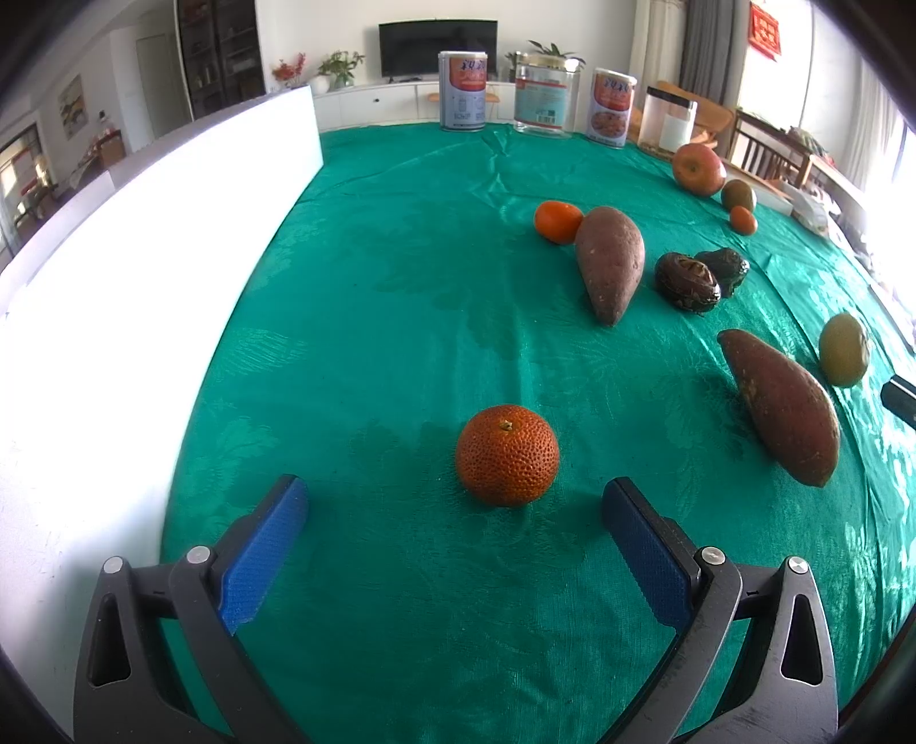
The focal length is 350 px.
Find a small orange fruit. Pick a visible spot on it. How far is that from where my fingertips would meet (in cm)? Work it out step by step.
Where the fingertips would meet: pixel (452, 471), depth ≈ 13.1 cm
Small orange fruit: pixel (507, 453), depth ≈ 9.7 cm
Forward = object depth − fingertip depth = 9.7 − 13.1 = -3.4 cm
Right of the fingertips ≈ 1.6 cm
Down from the fingertips ≈ -1.4 cm
Distance = √(forward² + right² + down²) = √((-3.4)² + 1.6² + (-1.4)²) = 4.0 cm
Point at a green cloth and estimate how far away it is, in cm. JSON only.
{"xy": [405, 300], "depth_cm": 17.4}
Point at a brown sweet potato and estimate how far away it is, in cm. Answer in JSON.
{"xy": [608, 238], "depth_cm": 15.8}
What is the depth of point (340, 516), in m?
0.109
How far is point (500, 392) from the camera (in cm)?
14.0
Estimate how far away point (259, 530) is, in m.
0.077
